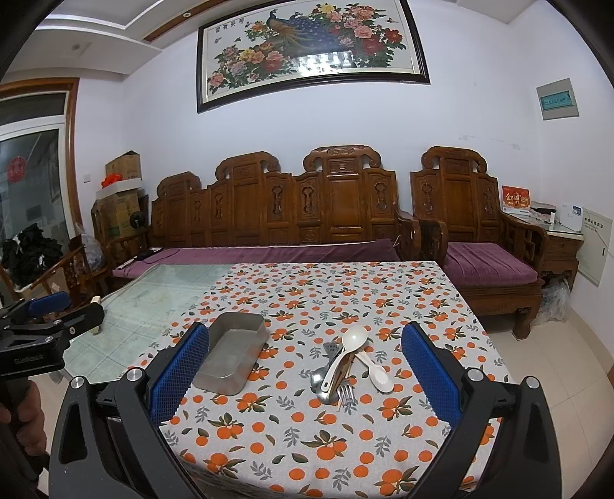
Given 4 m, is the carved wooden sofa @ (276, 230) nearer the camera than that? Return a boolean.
True
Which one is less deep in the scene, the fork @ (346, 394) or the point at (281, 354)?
Going with the fork @ (346, 394).
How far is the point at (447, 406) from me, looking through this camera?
6.1 cm, roughly.
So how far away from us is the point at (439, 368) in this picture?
It's roughly 7.3 cm from the lens.
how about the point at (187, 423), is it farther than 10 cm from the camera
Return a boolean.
True
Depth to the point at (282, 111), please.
Roughly 145.3 cm from the viewpoint.
